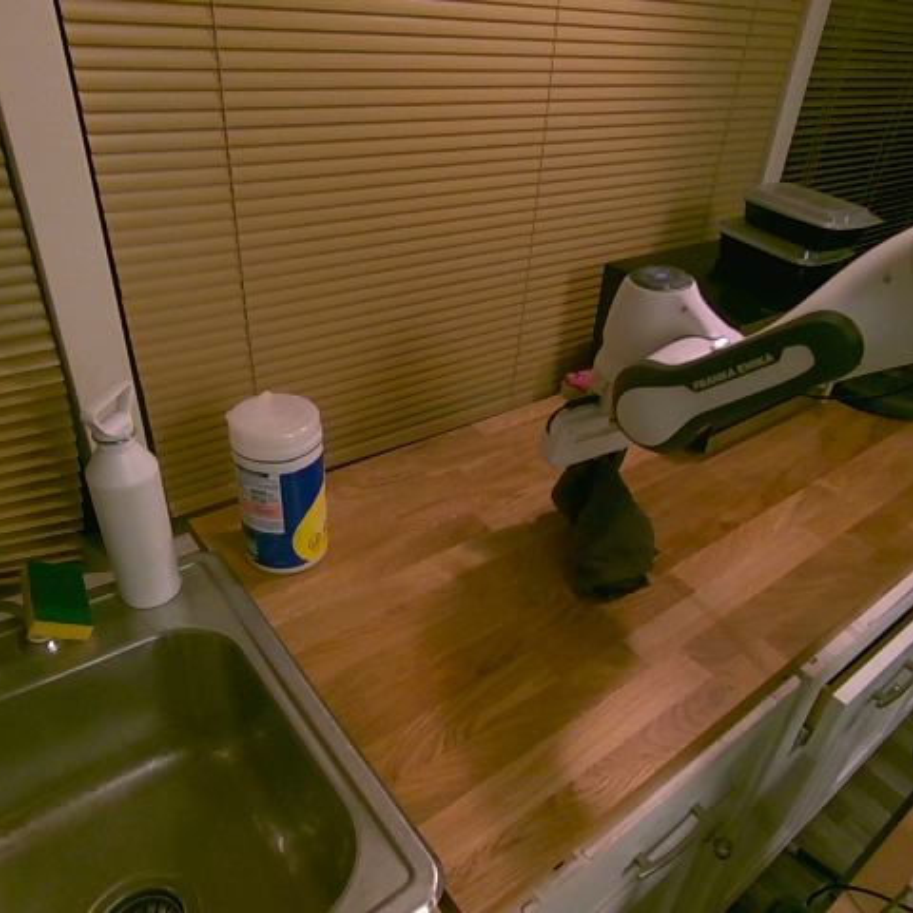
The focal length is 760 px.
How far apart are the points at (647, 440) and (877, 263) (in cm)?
25.7
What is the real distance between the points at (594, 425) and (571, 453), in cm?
4.7
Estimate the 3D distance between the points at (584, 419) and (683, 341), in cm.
16.0
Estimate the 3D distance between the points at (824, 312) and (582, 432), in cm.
35.1
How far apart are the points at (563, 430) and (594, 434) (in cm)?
5.5
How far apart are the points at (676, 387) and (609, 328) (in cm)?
15.7
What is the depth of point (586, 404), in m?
0.91
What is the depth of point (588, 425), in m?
0.91
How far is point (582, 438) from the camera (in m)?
0.93
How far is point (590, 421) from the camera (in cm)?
91.2
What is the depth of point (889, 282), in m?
0.60
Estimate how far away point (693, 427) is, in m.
0.73
